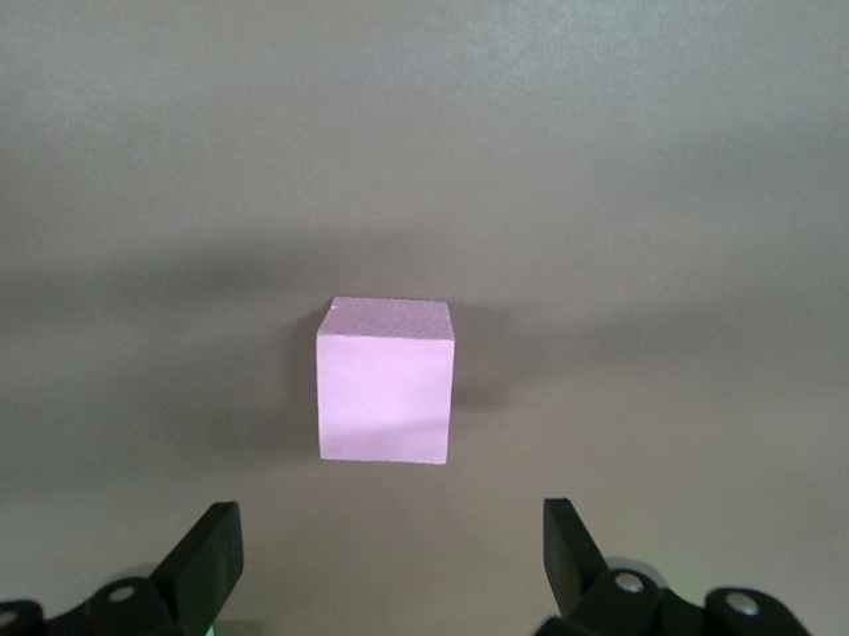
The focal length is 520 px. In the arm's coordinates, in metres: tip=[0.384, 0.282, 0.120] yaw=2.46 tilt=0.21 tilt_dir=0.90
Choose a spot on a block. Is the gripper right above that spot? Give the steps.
Block: at (386, 379)
Spot straight below the gripper: (400, 417)
Offset right in the image ≈ -0.005 m
Offset up in the image ≈ 0.018 m
Image right, in the arm's axes = (cos(yaw), sin(yaw)) = (cos(2.46), sin(2.46)) = (-0.777, 0.630)
Image up, in the arm's axes = (-sin(yaw), cos(yaw)) = (-0.630, -0.777)
Move = offset right × image right + offset up × image up = -0.005 × (-0.777, 0.630) + 0.018 × (-0.630, -0.777) = (-0.007, -0.017) m
Target = tip + move = (0.384, 0.282) + (-0.007, -0.017) = (0.377, 0.265) m
Length of the move = √((-0.007)² + (-0.017)²) = 0.018 m
Lined up (within 0.02 m)? 0.018 < 0.02, so yes
